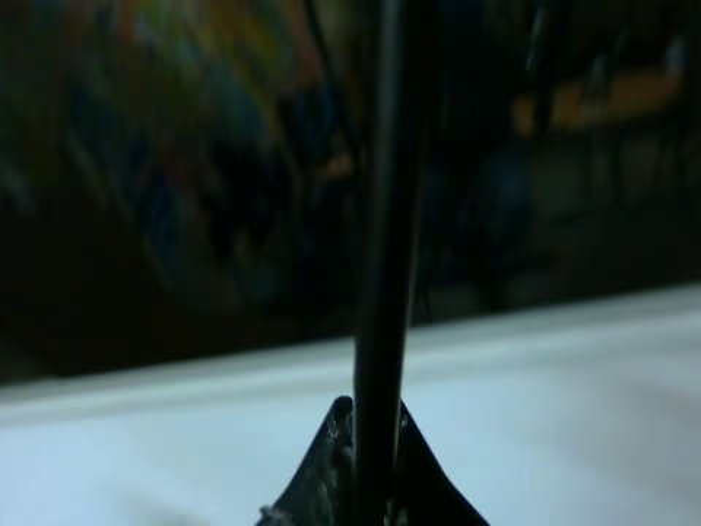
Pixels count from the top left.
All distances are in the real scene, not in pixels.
A straight line from point (x=133, y=478) to point (x=472, y=186) would be 603 millimeters long.
From the viewpoint of this photo, point (x=472, y=186) is 432 millimeters away.
Point (x=560, y=97) and point (x=593, y=401) differ in depth, and the closer of them is point (x=560, y=97).
Seen from the camera, point (x=625, y=186) lies at a depth of 397 millimeters.
Point (x=133, y=478) sits 664 millimeters from the camera.
